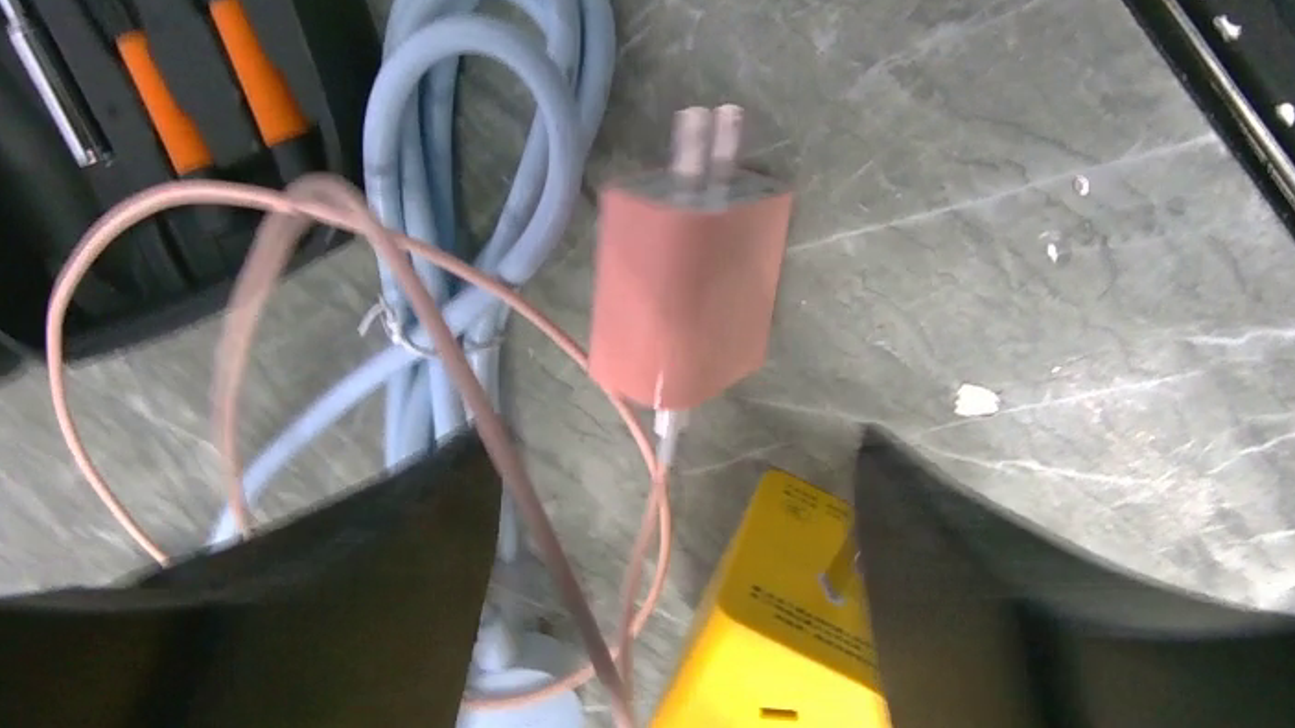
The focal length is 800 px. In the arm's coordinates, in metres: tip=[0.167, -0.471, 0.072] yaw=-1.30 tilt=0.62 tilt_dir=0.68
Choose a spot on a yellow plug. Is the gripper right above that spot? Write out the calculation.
Yellow plug: at (770, 706)
Where the gripper would land: (718, 385)
Offset right in the image ≈ 0.019 m
Offset up in the image ≈ -0.058 m
Image right, in the arm's axes = (cos(yaw), sin(yaw)) = (cos(-1.30), sin(-1.30)) = (0.267, -0.964)
Image up, in the arm's axes = (-sin(yaw), cos(yaw)) = (0.964, 0.267)
Move = offset right × image right + offset up × image up = 0.019 × (0.267, -0.964) + (-0.058) × (0.964, 0.267) = (-0.051, -0.034) m
Goal = tip + move = (0.167, -0.471) + (-0.051, -0.034) = (0.116, -0.505) m
Length of the move = √((-0.051)² + (-0.034)²) = 0.061 m
Lined up (within 0.02 m)? 0.061 ≥ 0.02, so no
